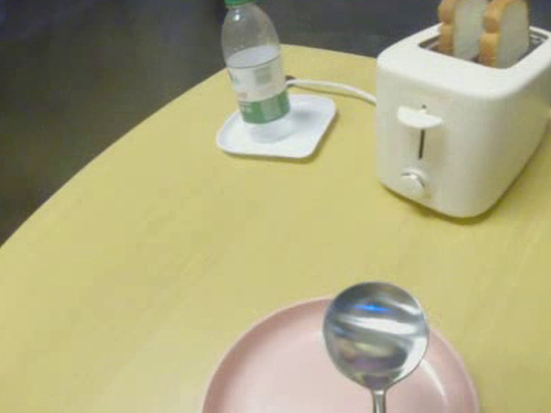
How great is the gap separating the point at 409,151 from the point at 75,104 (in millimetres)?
740

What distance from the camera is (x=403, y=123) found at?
0.34 metres

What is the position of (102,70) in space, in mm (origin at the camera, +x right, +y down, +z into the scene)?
(-380, -352, 870)

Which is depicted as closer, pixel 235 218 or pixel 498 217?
pixel 498 217

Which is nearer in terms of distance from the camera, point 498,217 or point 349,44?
point 498,217

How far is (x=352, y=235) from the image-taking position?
0.43 meters

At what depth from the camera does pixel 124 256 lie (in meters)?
0.48

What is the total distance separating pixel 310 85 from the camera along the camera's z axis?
2.188 feet

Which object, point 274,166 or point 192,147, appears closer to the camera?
point 274,166

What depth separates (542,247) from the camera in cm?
36.5

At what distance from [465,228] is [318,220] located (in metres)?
0.15

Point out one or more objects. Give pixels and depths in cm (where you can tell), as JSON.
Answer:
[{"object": "water bottle", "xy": [257, 64]}, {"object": "spoon", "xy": [377, 352], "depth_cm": 14.6}, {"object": "white toaster", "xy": [467, 126], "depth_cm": 32.1}]

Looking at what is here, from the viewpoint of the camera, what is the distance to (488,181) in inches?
14.47

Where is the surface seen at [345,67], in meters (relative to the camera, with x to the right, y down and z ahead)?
(0.099, -0.266, 0.699)

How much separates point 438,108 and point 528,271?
18.6 centimetres

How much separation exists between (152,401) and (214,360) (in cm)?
7.1

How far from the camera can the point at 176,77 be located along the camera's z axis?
3.301 feet

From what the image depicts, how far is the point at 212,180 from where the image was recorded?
541 millimetres
